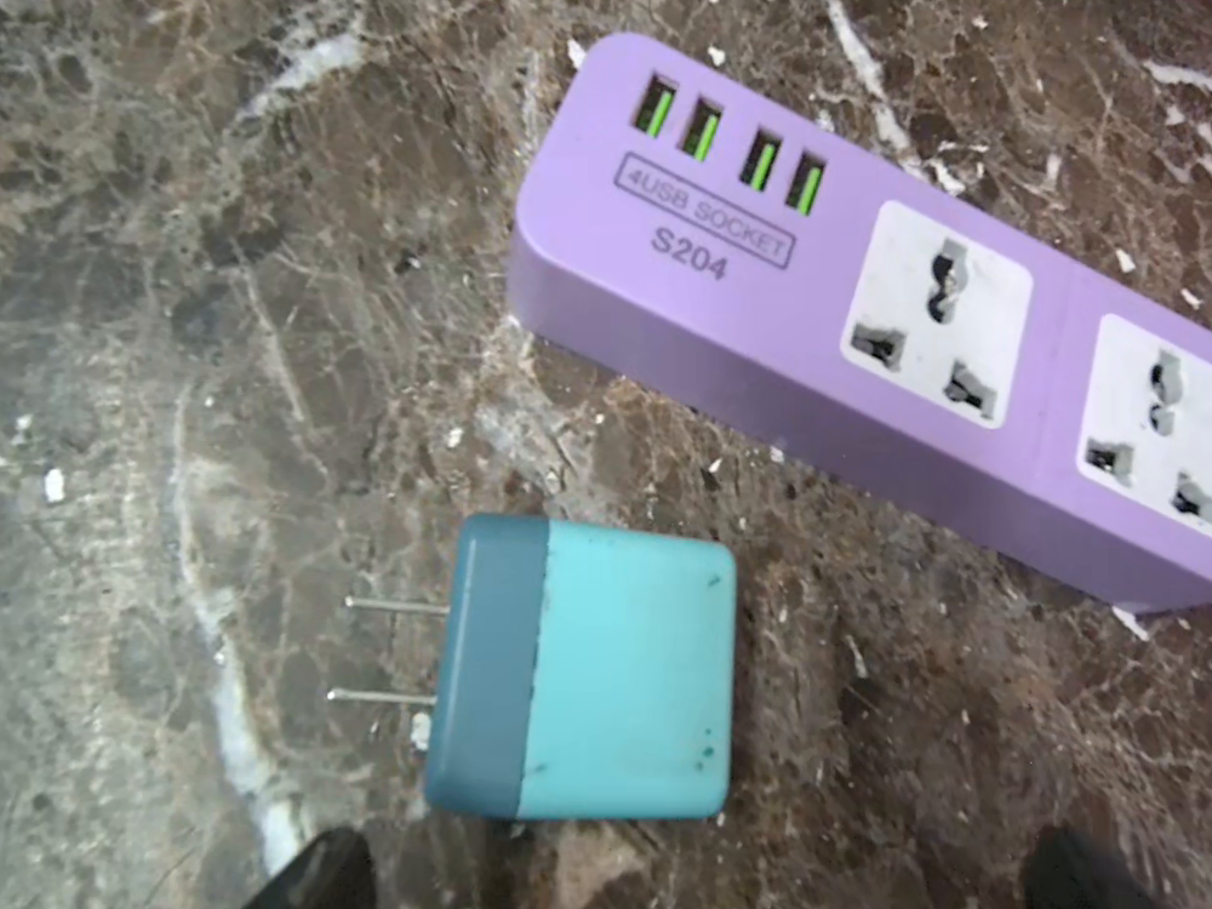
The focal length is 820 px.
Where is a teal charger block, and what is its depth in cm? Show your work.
Pixel: (587, 680)
Edges: (444, 658), (733, 696)
Span in the image = √((733 - 444)² + (696 - 658)²) = 291 px
Physical span ≈ 4.5 cm
Distance from the camera = focal length · physical span / span in the image = 820 · 4.5 / 291 = 12.7 cm
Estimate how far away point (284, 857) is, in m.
0.13
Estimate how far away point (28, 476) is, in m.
0.13
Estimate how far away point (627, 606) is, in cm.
12.8
